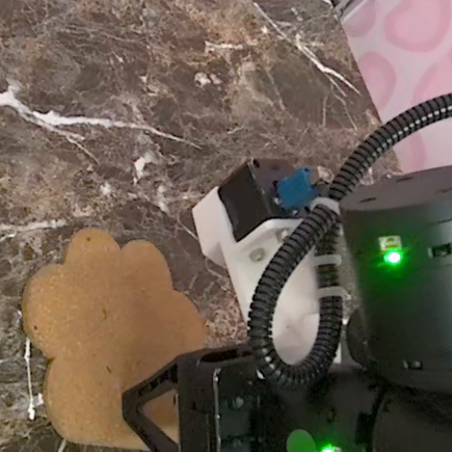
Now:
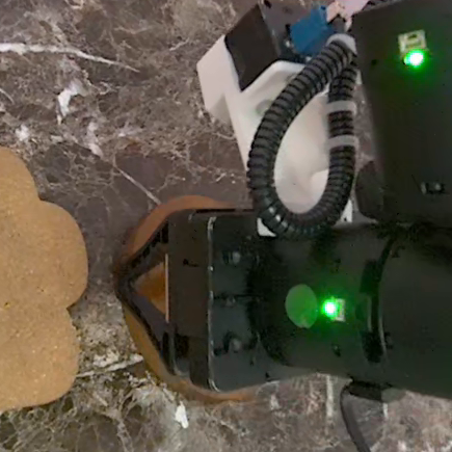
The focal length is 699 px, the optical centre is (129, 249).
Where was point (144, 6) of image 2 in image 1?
[208, 97]
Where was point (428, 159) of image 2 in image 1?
moved
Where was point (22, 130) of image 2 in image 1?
[105, 186]
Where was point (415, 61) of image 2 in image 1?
moved
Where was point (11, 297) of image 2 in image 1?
[92, 315]
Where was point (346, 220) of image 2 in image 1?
moved
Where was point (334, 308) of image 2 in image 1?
moved
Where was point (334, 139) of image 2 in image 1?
moved
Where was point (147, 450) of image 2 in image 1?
out of view
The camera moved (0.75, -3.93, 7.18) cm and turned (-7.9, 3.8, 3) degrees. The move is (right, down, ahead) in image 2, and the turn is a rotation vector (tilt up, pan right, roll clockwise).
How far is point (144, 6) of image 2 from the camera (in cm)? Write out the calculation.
Same point in image 1: (208, 97)
Lens distortion: small, but non-square pixels can throw off triangulation
Depth ≈ 44.7 cm
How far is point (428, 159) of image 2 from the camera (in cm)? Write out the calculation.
Same point in image 1: it moved, so can't triangulate
Depth ≈ 19.7 cm
